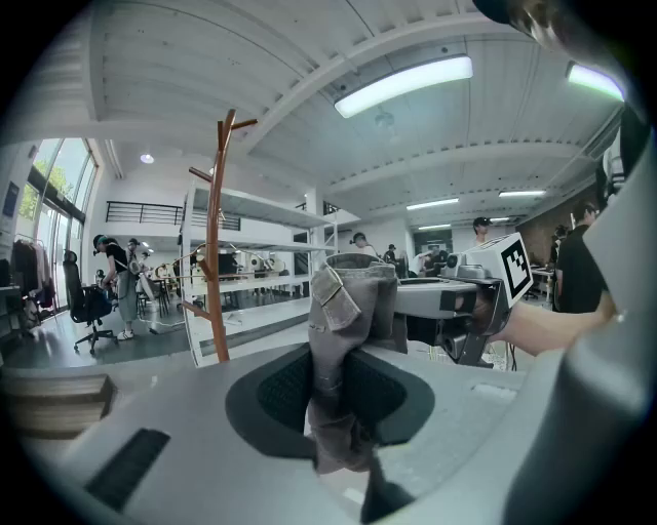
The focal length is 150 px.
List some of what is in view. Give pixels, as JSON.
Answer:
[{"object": "fabric", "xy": [344, 339]}]

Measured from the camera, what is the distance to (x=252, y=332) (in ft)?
4.56

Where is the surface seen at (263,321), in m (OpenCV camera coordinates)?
(-0.653, 0.598, 1.431)

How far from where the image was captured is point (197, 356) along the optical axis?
0.79m

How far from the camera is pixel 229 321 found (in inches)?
51.01

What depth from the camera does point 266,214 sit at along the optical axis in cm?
173.8

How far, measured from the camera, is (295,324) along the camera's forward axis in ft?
5.93

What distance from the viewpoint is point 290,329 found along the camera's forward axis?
5.533ft

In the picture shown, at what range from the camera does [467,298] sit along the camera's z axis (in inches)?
4.36

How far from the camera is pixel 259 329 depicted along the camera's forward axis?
147.7 cm
